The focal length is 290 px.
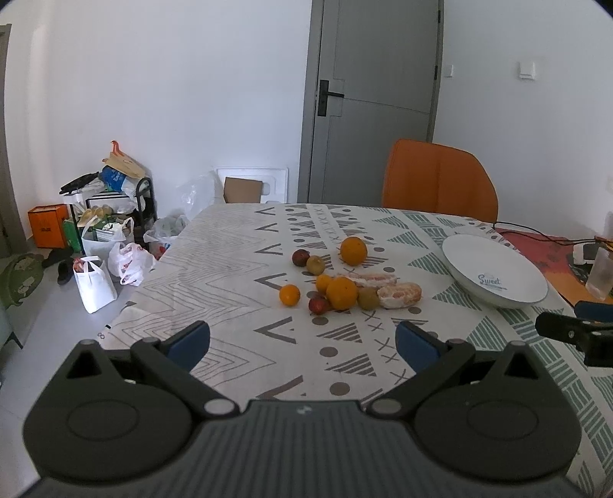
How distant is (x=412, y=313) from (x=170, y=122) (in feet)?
5.981

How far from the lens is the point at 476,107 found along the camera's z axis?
1.204 m

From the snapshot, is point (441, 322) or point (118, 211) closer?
point (441, 322)

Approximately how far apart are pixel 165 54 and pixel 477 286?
1.986 metres

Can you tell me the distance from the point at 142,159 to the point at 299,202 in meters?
1.135

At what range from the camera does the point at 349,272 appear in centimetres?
41.3

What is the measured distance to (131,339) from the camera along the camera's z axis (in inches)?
10.23

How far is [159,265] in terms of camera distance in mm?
390

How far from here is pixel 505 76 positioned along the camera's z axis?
2.990 ft

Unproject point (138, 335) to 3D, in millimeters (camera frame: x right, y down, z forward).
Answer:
(-182, 87, 267)

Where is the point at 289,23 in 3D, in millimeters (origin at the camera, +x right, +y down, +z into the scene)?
(-85, -1413, 1302)

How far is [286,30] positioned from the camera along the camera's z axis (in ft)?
4.340

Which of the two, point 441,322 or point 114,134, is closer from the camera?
point 441,322

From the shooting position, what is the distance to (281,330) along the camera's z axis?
30.4cm

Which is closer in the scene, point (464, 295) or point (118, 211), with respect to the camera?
point (464, 295)

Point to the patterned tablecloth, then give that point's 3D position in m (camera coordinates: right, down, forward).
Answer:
(215,268), at (-0.126, 0.018, 0.391)

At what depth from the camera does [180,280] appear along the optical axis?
36.0 cm

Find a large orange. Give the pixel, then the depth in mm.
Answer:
(353, 251), 416 mm

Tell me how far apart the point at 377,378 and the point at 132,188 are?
1774 millimetres
